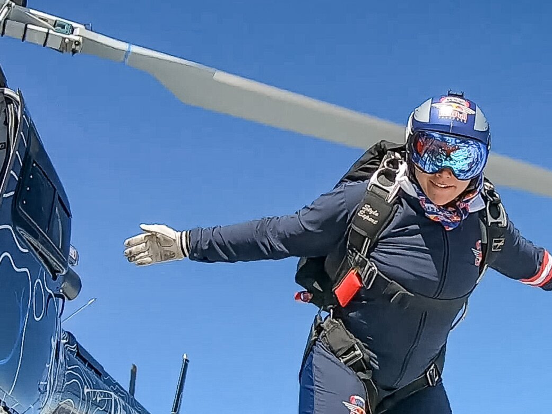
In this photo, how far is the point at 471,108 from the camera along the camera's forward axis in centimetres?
324

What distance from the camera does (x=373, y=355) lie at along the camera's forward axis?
3239 mm

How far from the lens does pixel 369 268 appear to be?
3.10 meters

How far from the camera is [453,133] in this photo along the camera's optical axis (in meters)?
3.10

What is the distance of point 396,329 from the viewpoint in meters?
3.19

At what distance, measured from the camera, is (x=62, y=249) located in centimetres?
449

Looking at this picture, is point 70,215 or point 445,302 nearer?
point 445,302

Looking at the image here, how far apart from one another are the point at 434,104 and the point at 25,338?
2.43 metres

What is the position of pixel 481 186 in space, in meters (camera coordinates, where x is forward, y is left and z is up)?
(3.25, -0.91, 0.09)

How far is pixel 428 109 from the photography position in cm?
323

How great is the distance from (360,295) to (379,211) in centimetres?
41

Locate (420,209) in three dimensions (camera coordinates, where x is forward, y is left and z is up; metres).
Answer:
(3.17, -0.62, -0.01)

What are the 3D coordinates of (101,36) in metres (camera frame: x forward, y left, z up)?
(6.17, 1.45, 1.41)

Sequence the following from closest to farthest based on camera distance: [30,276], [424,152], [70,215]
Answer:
1. [424,152]
2. [30,276]
3. [70,215]

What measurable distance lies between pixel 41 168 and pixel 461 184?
2.32 m

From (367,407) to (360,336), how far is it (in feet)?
1.02

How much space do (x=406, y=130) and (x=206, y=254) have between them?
107 centimetres

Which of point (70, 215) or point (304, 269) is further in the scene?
point (70, 215)

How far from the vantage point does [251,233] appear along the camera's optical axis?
3.18 meters

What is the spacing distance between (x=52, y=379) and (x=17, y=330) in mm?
921

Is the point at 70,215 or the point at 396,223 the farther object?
the point at 70,215

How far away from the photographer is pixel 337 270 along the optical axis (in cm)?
324

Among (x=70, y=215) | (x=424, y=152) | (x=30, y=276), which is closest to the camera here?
(x=424, y=152)
